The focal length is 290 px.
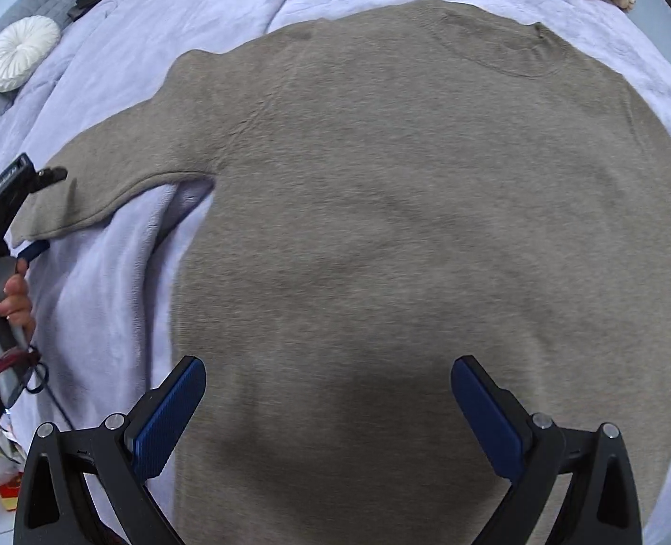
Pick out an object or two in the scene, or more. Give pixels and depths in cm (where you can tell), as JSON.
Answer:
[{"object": "sweater", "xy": [405, 236], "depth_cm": 14.8}, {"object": "round cushion", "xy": [20, 52]}, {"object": "blanket", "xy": [111, 293], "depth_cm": 16.6}]

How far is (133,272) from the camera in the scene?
16.3cm

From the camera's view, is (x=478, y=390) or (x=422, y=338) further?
(x=422, y=338)

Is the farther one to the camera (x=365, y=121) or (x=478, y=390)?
(x=365, y=121)

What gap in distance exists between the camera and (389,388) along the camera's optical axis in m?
0.133

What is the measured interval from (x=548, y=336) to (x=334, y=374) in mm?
117

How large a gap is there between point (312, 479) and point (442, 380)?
8.5 centimetres

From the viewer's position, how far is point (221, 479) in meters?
0.129

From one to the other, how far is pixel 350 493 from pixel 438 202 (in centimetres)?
16.4

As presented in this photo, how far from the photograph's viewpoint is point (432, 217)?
0.484ft

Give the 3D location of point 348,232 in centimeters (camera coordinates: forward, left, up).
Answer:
(15.3, -0.7, 2.1)

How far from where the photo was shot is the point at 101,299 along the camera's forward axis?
16.8 cm

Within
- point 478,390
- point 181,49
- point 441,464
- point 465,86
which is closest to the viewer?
point 478,390

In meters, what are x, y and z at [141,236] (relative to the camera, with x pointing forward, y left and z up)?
(0.167, 0.133, 0.025)

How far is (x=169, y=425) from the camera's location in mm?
74

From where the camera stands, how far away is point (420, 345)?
0.442 ft

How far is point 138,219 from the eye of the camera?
171mm

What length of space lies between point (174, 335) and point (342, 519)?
14.0 cm
